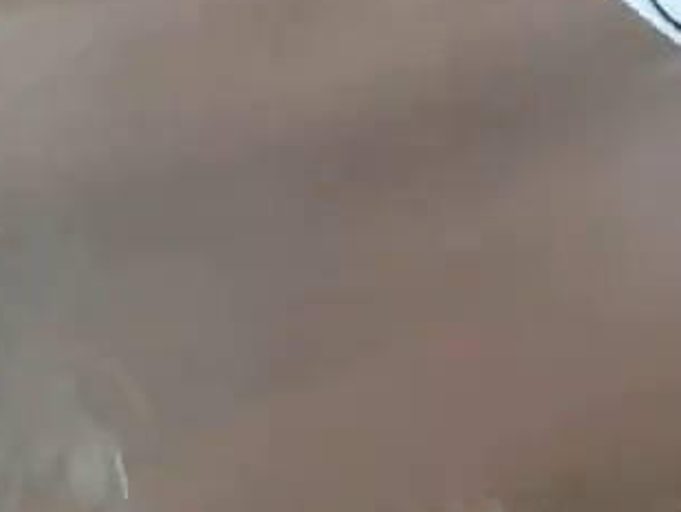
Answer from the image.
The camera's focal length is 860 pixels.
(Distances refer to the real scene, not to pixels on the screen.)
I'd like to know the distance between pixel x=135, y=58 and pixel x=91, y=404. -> 40 cm
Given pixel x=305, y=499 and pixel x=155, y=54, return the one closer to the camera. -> pixel x=305, y=499
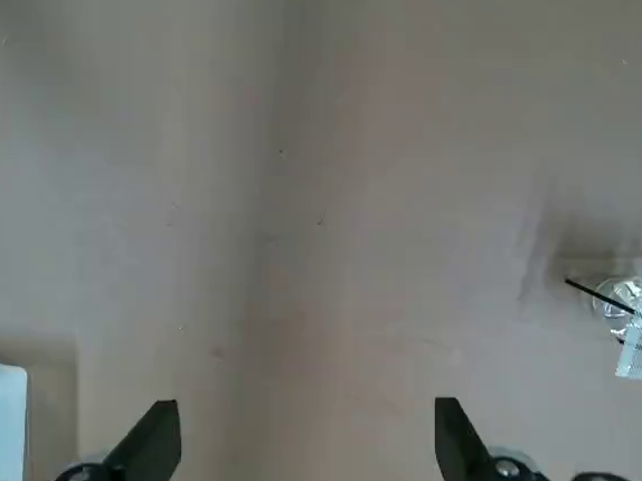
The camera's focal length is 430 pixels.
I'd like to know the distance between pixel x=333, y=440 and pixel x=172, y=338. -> 27 cm
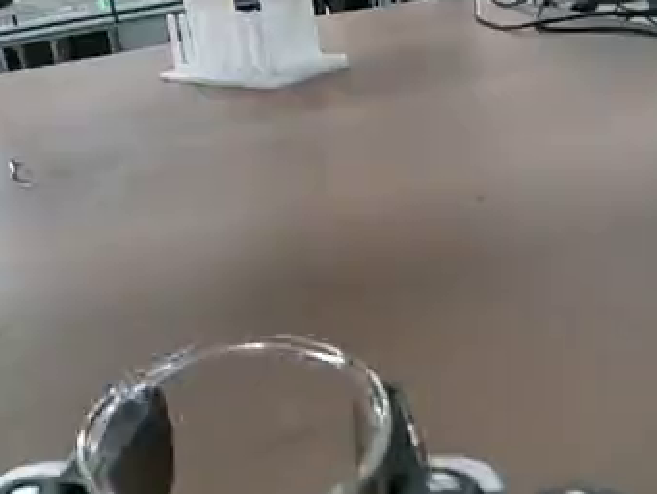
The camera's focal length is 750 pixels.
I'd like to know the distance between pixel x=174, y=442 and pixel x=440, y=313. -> 14 cm
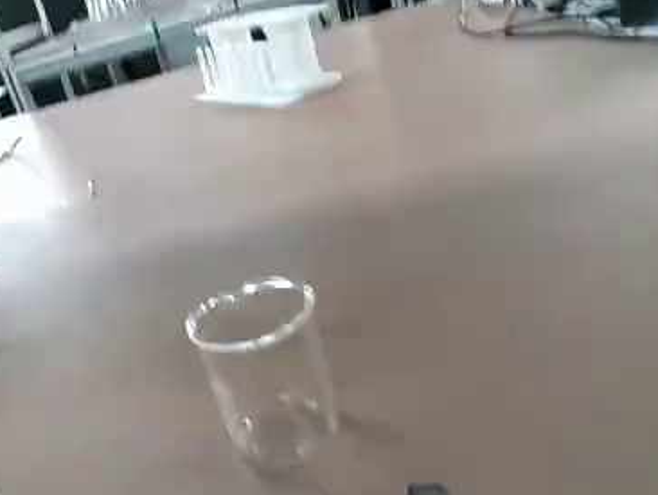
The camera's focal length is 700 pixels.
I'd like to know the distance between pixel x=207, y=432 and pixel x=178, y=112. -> 77 cm
